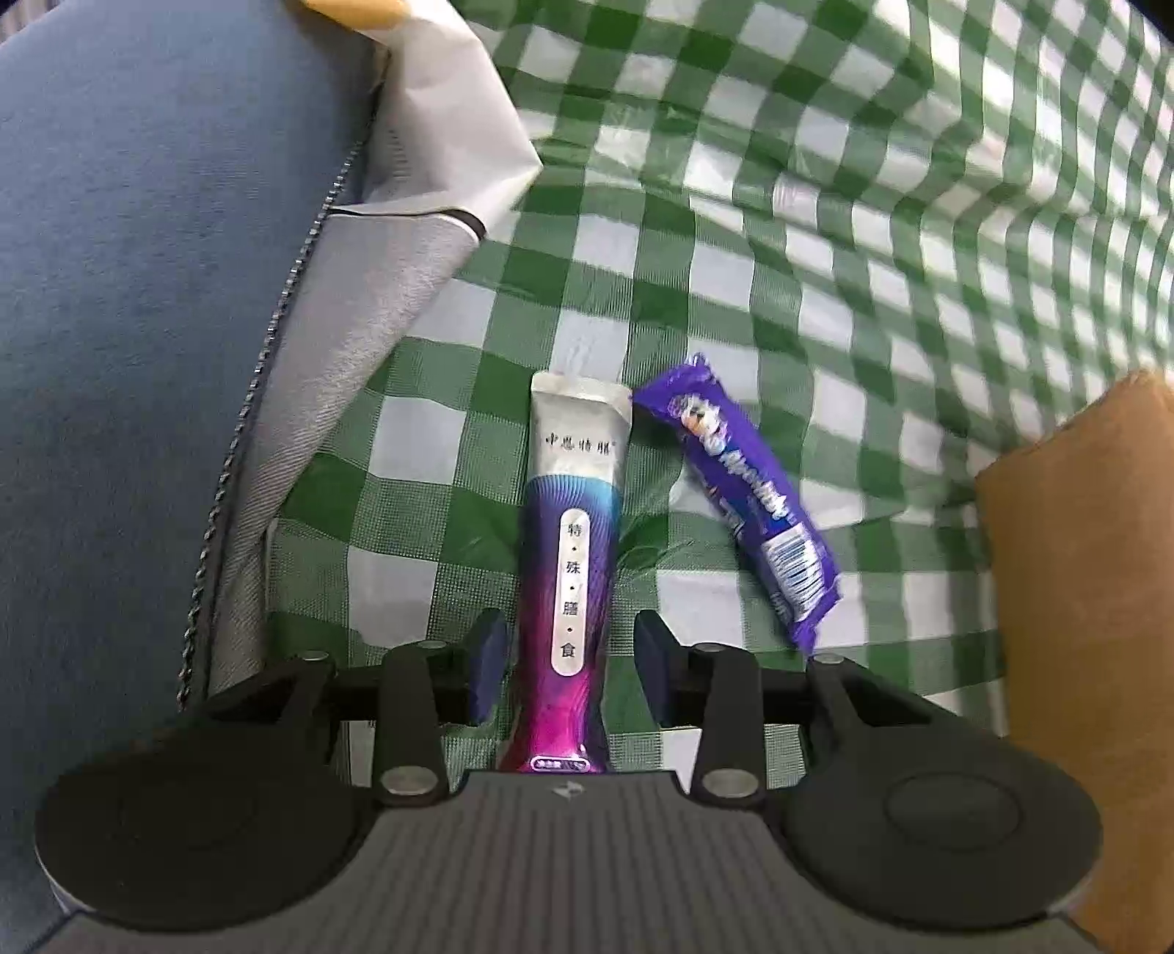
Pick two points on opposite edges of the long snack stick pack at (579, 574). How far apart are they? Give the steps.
Actual size ~ 2.8 cm
Opposite edges: (521, 570), (612, 577)
Size in the image = sqrt((612 - 521)**2 + (577 - 570)**2) = 91 px
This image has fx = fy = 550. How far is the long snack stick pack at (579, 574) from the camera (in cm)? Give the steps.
Distance from the camera = focal length * actual size / size in the image = 550 * 2.8 / 91 = 16.9 cm
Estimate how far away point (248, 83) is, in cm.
10.8
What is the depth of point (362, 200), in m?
0.24
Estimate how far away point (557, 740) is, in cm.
14.2
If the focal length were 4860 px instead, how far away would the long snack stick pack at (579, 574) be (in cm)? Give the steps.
Distance from the camera = focal length * actual size / size in the image = 4860 * 2.8 / 91 = 149.5 cm
